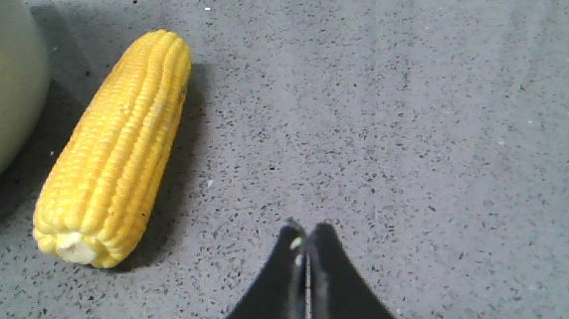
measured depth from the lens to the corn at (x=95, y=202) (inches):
8.5
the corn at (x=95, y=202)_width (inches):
1.9
